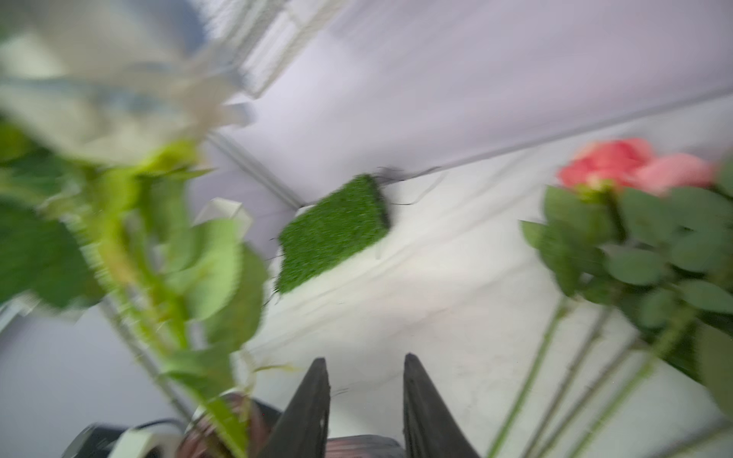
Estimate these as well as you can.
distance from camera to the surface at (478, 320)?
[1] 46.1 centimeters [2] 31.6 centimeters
2
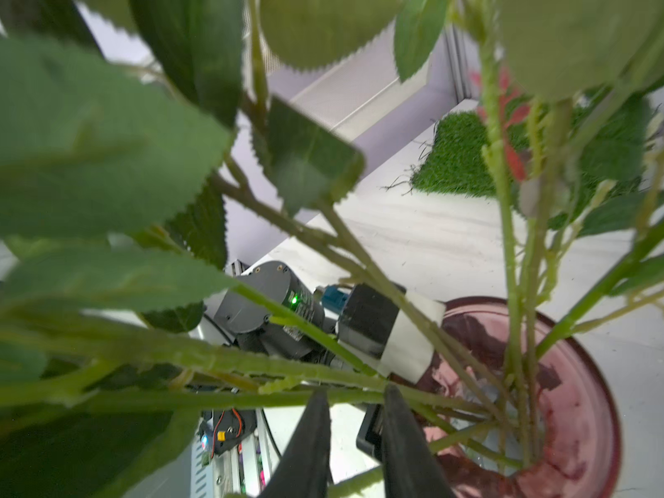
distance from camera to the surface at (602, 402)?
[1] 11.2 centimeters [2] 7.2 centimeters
1
